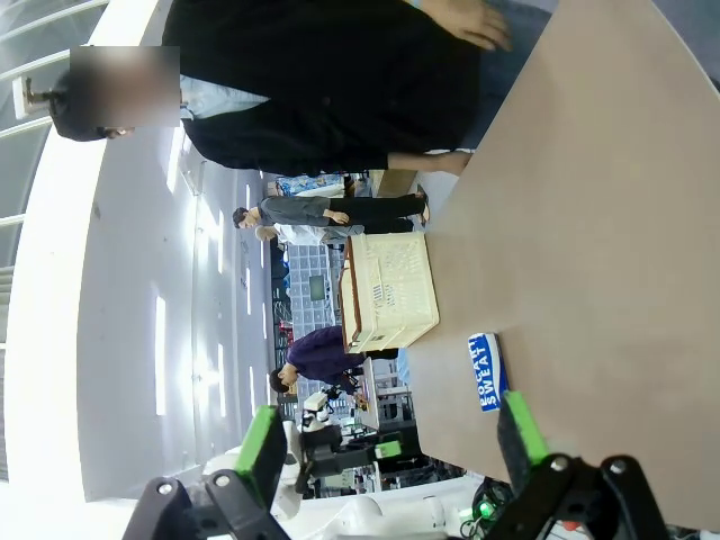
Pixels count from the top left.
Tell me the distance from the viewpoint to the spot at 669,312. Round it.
Roughly 31cm from the viewpoint.

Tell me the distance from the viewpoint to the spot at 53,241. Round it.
Roughly 195cm from the viewpoint.

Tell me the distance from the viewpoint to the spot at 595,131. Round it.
Roughly 39cm from the viewpoint.

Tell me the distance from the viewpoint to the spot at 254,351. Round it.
Roughly 495cm from the viewpoint.

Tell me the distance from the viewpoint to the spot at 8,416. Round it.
Roughly 162cm from the viewpoint.

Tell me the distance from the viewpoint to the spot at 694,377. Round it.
Roughly 27cm from the viewpoint.

